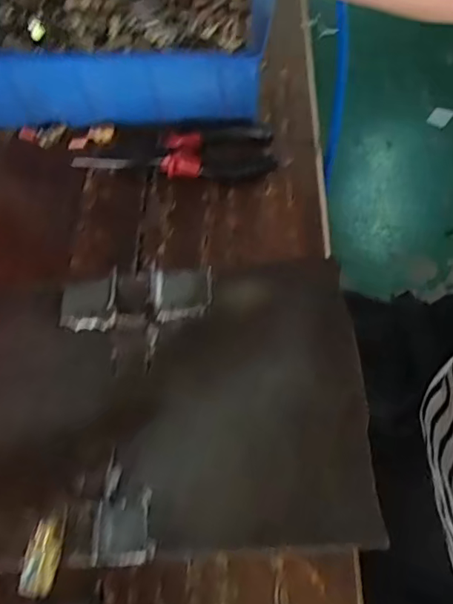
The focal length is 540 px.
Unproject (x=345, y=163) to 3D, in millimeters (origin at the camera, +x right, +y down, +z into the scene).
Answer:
(296, -346, 1303)

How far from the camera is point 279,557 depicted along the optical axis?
31.9cm

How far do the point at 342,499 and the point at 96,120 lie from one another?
34.7 centimetres

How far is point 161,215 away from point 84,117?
4.44 inches

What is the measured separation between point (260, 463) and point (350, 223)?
101.2 cm

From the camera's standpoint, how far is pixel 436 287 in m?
1.180

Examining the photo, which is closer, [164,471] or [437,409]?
[164,471]

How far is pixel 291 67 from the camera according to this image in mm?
478

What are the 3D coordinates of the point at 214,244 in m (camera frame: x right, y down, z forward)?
(-0.009, -0.044, 0.408)

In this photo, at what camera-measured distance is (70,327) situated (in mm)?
370

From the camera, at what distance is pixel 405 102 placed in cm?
135.6

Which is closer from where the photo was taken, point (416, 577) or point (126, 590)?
point (126, 590)

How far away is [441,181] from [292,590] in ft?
3.922

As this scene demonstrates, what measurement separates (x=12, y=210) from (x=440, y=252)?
104.2 cm

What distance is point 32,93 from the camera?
1.397 feet

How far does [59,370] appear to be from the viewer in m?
0.356

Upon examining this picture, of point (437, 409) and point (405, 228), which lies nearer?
point (437, 409)

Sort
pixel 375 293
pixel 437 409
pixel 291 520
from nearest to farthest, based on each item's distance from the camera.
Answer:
pixel 291 520
pixel 437 409
pixel 375 293

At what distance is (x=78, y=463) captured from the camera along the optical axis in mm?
330

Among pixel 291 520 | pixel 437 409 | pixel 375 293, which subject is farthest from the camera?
pixel 375 293

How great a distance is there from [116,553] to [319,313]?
18.2cm

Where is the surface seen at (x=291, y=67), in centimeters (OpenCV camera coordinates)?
(6.0, -21.7, 47.9)

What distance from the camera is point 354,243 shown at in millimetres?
1240
